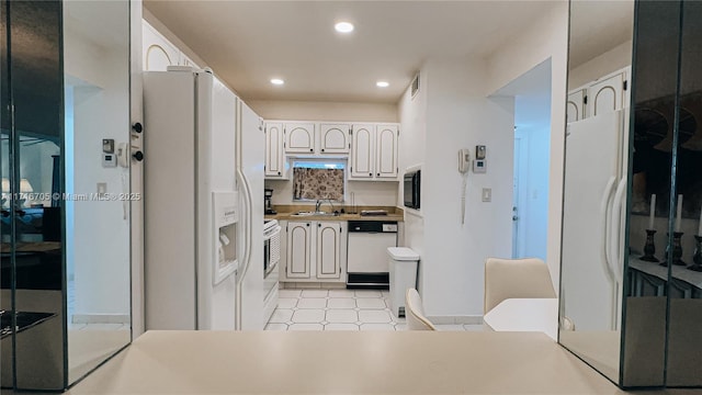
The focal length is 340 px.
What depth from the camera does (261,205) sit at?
2617mm

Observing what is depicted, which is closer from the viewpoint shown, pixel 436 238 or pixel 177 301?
pixel 177 301

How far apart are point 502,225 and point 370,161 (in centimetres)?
201

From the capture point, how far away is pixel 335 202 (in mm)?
5148

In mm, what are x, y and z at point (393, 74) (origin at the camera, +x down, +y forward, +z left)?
(-1358, 3762, -465)

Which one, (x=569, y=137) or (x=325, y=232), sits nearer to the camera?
(x=569, y=137)

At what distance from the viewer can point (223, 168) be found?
1.84 meters

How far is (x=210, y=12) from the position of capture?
2.46 m

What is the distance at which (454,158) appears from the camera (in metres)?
3.32

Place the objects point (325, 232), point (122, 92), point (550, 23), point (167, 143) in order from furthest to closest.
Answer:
point (325, 232) > point (550, 23) > point (167, 143) > point (122, 92)

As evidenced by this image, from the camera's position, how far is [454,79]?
331 centimetres

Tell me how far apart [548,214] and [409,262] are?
4.81 feet

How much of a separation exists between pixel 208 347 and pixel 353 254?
380 centimetres

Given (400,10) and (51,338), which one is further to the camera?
(400,10)

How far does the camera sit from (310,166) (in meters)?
5.14

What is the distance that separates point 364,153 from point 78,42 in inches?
165

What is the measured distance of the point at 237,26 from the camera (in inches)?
106

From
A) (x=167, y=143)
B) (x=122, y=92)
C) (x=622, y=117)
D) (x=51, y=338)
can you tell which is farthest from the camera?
(x=167, y=143)

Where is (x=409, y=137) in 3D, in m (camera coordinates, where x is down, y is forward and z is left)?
(-0.72, 4.11, -0.71)

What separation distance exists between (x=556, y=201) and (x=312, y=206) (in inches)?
137

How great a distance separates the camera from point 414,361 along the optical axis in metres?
0.58

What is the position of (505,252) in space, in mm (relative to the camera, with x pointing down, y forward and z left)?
(547, 3373, -1521)

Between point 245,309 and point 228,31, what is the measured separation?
217 centimetres
